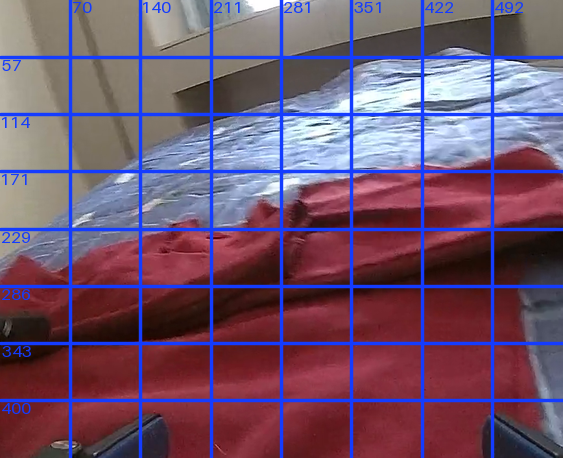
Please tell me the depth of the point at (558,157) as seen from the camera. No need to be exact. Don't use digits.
thirty-eight centimetres
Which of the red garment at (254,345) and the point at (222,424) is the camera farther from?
the red garment at (254,345)
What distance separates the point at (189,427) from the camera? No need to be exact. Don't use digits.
nineteen centimetres
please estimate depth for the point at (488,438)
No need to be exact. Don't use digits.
twelve centimetres
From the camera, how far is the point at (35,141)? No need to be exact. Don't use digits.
one hundred seventy-nine centimetres
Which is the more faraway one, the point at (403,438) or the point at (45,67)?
the point at (45,67)
